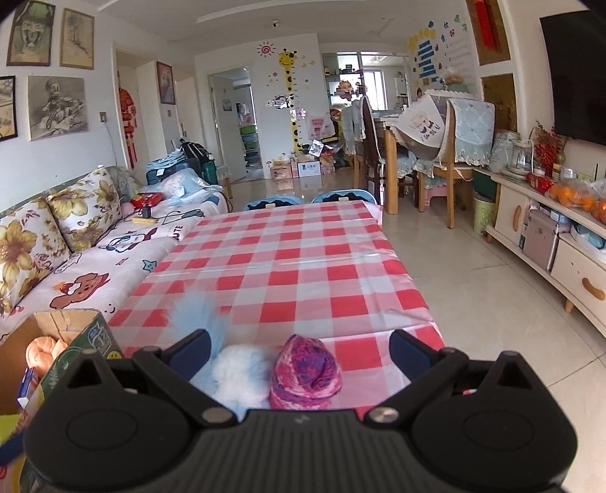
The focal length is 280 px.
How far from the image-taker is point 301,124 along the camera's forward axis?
12.324ft

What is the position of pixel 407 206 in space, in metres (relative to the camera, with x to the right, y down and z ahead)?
(0.867, -0.486, 2.183)

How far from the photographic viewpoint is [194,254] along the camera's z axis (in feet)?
2.22

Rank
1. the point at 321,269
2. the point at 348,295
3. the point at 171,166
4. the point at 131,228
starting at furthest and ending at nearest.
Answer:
the point at 171,166, the point at 131,228, the point at 321,269, the point at 348,295

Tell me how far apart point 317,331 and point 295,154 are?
399.3 centimetres

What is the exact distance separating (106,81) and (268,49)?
267.6 centimetres

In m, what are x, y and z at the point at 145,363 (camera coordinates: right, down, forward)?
(-0.048, 0.030, 0.074)

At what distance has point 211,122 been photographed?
3749mm

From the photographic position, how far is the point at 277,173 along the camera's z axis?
402.7 cm

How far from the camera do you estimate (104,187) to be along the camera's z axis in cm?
124.8

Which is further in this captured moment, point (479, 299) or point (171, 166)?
point (171, 166)

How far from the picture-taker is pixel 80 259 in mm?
983

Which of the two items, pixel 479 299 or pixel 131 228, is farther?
pixel 131 228

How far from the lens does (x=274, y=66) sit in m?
3.38

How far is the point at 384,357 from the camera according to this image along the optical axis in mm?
316

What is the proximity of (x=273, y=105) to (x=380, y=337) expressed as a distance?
413.6cm

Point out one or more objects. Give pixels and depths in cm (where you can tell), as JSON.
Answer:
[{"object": "tablecloth", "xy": [303, 261], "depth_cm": 57.1}, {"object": "peach doll", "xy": [42, 349]}, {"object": "magenta yarn toy", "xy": [307, 370], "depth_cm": 18.9}]

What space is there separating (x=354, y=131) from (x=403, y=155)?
45.5 cm
